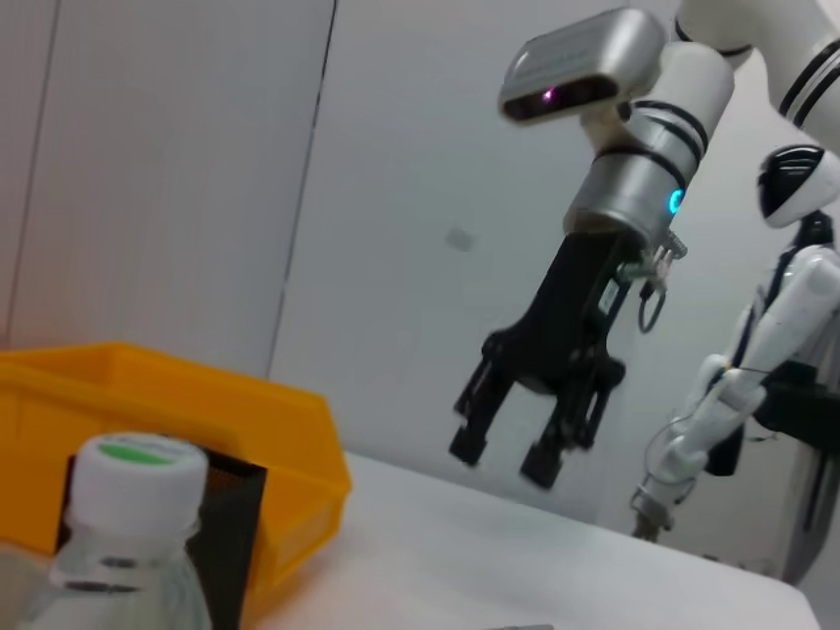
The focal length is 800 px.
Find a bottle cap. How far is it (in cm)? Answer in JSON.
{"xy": [138, 482], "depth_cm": 19.4}
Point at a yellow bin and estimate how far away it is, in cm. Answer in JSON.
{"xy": [66, 397], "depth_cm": 49.6}
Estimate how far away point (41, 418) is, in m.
0.505
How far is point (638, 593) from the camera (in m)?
0.664
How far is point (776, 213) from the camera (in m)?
2.023
